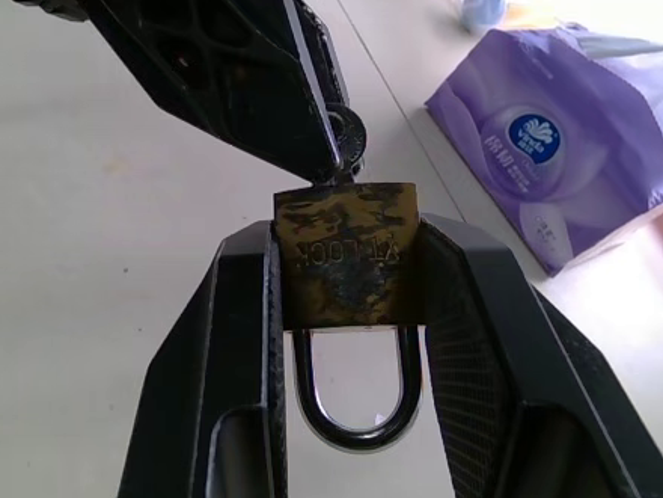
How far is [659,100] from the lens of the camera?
278mm

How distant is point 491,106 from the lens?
12.56 inches

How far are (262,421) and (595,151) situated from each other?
0.269 m

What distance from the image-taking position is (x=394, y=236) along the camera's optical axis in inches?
3.78

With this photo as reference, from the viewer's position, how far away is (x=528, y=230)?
0.322 metres

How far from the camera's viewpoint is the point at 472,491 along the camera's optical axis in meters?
0.073

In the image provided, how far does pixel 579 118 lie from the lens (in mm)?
290

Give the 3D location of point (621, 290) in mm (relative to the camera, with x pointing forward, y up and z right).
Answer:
(353, -23, 163)

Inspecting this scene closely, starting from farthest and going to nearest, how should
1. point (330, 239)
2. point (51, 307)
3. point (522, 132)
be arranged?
point (522, 132) > point (51, 307) > point (330, 239)

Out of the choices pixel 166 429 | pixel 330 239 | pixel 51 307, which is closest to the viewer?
pixel 166 429

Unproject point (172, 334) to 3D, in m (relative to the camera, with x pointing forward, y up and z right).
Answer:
(0.070, -0.010, -0.019)

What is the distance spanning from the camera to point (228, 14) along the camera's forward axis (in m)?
0.091

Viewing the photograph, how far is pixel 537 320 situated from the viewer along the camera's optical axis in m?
0.070

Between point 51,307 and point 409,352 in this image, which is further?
point 51,307

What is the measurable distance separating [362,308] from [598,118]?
0.235 meters

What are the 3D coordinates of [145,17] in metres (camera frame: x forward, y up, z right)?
(0.094, 0.038, -0.031)

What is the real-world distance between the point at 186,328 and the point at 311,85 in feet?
0.158

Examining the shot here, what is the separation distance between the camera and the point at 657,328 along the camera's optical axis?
0.350m

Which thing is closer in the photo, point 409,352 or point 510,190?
point 409,352

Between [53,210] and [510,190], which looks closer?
[53,210]

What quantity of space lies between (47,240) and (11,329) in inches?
1.34

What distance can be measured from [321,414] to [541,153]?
0.795 feet
